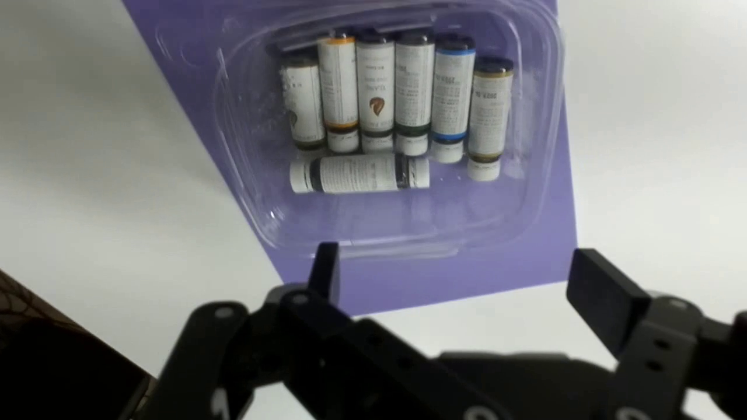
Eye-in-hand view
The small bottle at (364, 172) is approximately 2.5 cm in width.
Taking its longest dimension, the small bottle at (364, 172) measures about 9.8 cm.
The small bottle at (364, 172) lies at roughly 28.9 cm from the camera.
